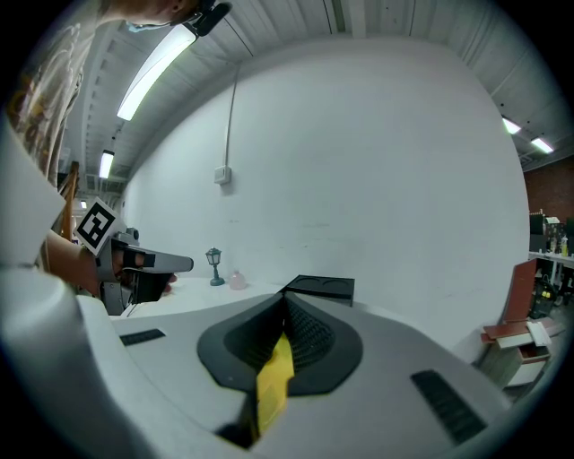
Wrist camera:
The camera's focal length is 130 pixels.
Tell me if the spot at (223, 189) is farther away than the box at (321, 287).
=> yes
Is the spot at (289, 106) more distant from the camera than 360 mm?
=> yes
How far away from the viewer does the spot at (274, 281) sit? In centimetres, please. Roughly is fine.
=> About 61 cm from the camera.
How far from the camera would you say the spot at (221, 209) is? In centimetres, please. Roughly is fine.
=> Somewhere near 72 cm.
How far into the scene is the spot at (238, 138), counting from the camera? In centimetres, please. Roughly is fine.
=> 69 cm or so.
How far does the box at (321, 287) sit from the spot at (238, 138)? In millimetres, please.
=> That's roughly 865 mm.
